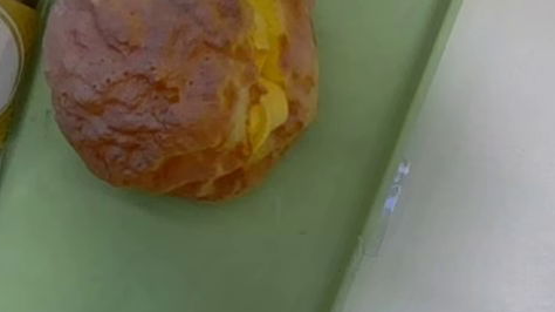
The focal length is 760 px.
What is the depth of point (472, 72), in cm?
22.8
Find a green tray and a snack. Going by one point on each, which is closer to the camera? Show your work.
Green tray: pixel (156, 310), depth ≈ 23.8 cm
Snack: pixel (183, 60), depth ≈ 18.3 cm
Depths: 18.3 < 23.8
Answer: snack
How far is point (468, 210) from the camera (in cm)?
22.7
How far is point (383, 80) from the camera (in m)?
0.230
